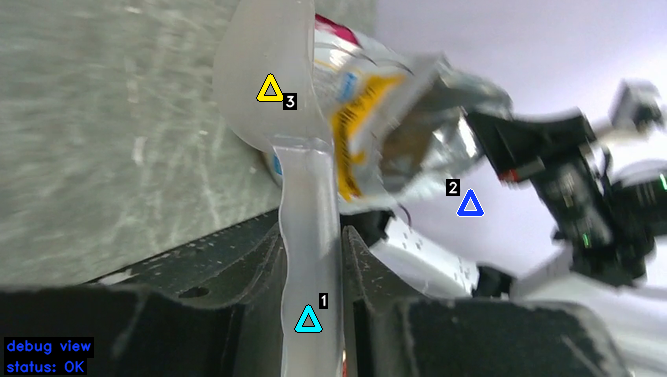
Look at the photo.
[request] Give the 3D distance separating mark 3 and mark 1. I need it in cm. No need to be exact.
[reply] 9
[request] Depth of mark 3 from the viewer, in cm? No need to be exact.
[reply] 13
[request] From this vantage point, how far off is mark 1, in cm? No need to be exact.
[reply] 12
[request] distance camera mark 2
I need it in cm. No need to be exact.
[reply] 81
